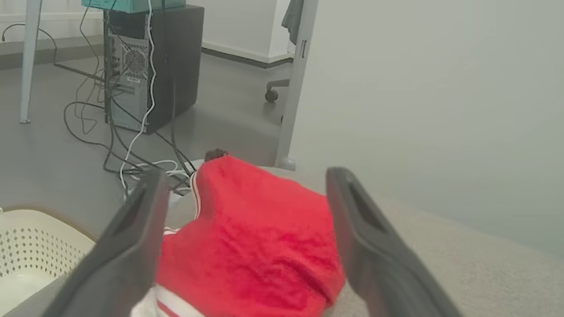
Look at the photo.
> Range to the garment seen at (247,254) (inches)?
Its depth is about 10.2 in.
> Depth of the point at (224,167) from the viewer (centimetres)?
Somewhere near 34.2 cm.
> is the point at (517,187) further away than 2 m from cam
no
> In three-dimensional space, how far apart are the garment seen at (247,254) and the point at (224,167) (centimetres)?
It's about 10.3 cm.
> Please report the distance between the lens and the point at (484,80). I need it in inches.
Around 26.7 in.
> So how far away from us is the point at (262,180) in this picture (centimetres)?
Around 32.9 cm.
